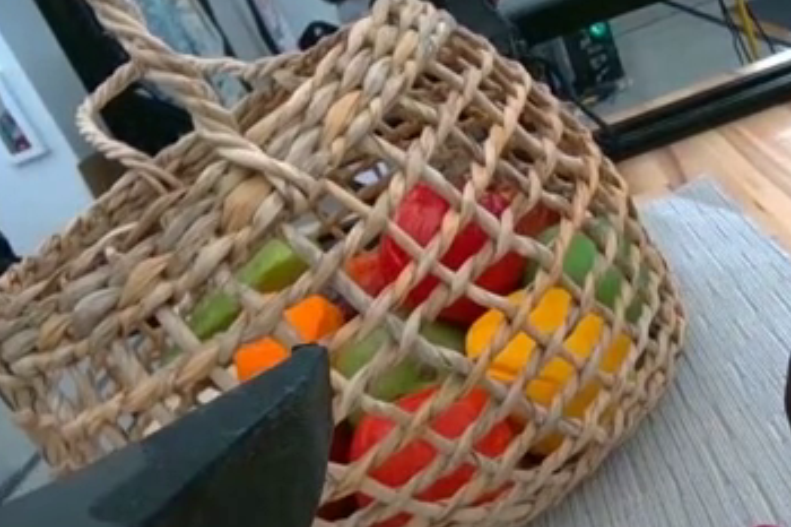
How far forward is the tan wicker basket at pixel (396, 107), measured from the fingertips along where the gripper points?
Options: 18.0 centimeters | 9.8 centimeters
18.0 centimeters
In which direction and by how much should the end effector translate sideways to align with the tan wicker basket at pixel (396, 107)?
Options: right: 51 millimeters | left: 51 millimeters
left: 51 millimeters
